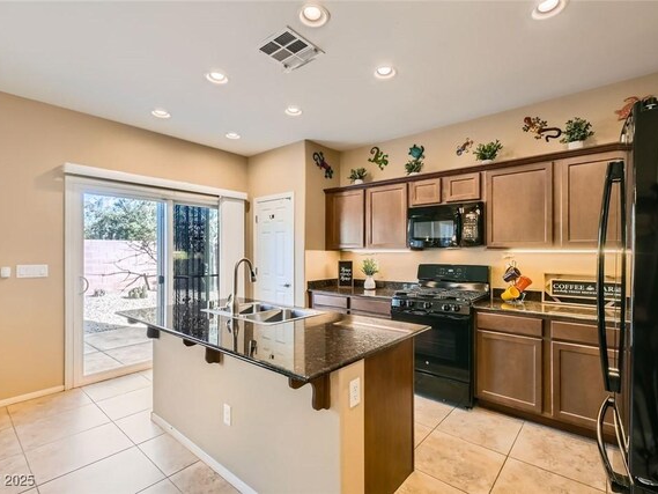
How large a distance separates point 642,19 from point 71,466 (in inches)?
183

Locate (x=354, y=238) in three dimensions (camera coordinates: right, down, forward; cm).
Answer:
(34, -10, 427)

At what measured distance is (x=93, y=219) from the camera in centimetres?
367

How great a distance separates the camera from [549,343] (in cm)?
257

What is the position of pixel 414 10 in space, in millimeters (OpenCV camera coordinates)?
(514, -1410, 1958)

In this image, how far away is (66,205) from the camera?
342cm

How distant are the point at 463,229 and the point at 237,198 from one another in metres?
3.14

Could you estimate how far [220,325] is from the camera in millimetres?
2142

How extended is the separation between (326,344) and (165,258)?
321 centimetres

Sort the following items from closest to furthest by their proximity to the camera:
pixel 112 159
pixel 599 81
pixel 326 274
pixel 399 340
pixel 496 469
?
1. pixel 399 340
2. pixel 496 469
3. pixel 599 81
4. pixel 112 159
5. pixel 326 274

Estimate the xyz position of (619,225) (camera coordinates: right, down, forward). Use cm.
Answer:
(102, -8, 113)

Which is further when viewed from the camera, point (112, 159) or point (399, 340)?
point (112, 159)

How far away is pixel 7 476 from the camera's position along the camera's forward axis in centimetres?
215

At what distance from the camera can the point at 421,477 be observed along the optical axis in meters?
2.08

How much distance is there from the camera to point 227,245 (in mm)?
4739

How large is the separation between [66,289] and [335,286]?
9.90ft

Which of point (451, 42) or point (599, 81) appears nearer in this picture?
point (451, 42)

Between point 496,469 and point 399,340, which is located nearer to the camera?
point 399,340

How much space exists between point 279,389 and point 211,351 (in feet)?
1.86

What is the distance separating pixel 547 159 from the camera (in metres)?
2.84

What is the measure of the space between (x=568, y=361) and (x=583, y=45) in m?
2.30

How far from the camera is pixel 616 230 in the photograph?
1.19 m

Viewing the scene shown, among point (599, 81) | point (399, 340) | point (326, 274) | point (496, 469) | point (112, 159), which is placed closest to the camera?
point (399, 340)
